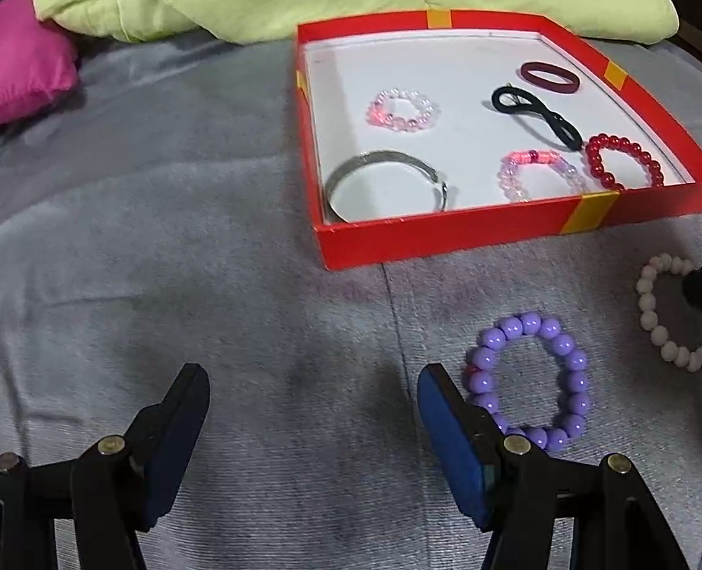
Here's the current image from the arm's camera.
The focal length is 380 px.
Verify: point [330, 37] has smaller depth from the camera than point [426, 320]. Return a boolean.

False

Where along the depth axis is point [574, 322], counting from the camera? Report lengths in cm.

Approximately 15.1 cm

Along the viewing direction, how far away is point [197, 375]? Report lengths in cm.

Approximately 10.5 cm

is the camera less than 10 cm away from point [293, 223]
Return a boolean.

False

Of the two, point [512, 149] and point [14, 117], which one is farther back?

Point [14, 117]

